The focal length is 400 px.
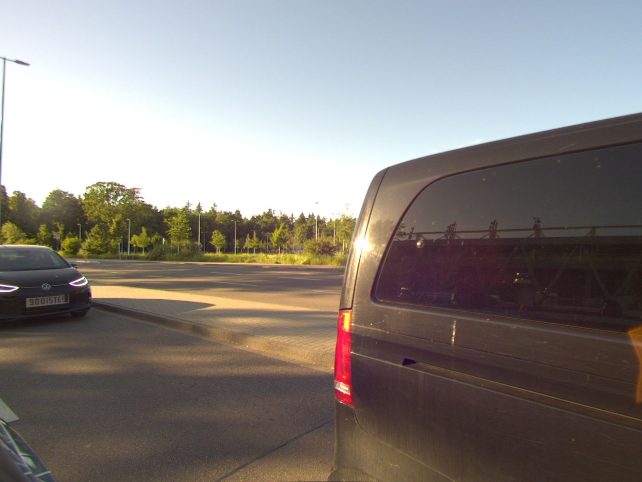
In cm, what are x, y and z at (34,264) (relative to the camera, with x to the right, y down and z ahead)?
(-680, 54, 964)

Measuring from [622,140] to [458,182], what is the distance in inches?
19.2

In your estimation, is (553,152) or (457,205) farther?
(457,205)

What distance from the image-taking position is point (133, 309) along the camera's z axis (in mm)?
8910

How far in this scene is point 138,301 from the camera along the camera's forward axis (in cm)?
995

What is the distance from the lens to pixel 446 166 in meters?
1.37

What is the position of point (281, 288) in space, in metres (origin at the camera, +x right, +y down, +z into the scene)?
(-1.45, 1.68, 14.79)

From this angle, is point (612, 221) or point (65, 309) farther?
point (65, 309)

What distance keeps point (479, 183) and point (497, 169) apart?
0.08 meters

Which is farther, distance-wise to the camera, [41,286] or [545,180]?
[41,286]

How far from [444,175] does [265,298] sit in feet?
34.8

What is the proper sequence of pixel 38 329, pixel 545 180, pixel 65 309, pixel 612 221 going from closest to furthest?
pixel 612 221, pixel 545 180, pixel 38 329, pixel 65 309

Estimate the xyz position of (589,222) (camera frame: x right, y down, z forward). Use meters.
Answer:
(0.79, -0.05, 1.16)

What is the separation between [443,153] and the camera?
4.94 ft

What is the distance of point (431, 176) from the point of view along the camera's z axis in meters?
1.47

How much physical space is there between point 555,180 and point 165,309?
873 centimetres

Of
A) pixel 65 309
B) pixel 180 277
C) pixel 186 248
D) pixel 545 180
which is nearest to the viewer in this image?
pixel 545 180

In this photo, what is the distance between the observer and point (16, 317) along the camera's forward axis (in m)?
7.57

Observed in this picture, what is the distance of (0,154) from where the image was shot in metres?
23.3

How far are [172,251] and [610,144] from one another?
51891mm

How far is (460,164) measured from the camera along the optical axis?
1.38m

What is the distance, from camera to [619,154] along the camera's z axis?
1084mm

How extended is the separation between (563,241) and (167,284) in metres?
17.6
